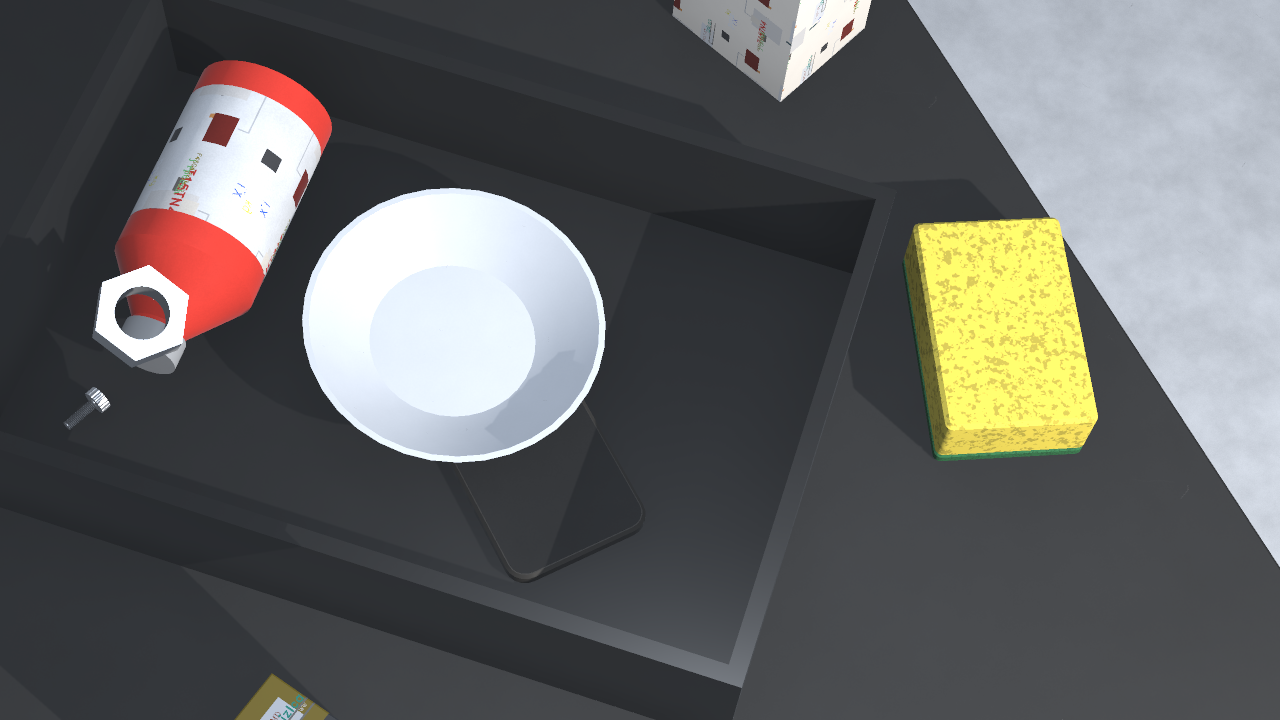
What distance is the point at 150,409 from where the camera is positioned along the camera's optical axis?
104.9 cm

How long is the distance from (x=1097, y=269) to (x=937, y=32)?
29.8 centimetres

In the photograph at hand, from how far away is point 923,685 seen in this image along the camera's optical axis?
1010mm

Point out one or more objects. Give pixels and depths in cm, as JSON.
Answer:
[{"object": "bottle", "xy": [222, 197], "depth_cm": 102.7}, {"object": "sponge", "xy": [998, 339], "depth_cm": 105.2}]

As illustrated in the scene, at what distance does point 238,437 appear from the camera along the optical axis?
104.5 cm

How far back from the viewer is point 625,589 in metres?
1.020

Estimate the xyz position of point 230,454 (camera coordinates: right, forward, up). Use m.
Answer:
(-0.193, 1.041, -0.045)

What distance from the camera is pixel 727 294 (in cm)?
109.5

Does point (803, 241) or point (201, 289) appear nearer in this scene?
point (201, 289)

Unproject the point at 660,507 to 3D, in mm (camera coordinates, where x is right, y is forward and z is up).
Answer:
(10, 1040, -70)

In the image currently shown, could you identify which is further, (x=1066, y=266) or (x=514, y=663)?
(x=1066, y=266)

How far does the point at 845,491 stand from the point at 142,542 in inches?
12.95

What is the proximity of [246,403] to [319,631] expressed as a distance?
0.121 meters

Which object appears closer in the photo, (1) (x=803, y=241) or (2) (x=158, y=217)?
(2) (x=158, y=217)

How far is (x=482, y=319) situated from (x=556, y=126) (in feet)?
0.331

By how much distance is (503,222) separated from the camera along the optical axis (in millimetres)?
1069

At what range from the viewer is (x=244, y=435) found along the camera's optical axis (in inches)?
41.16

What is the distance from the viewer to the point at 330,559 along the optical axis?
94.7 centimetres
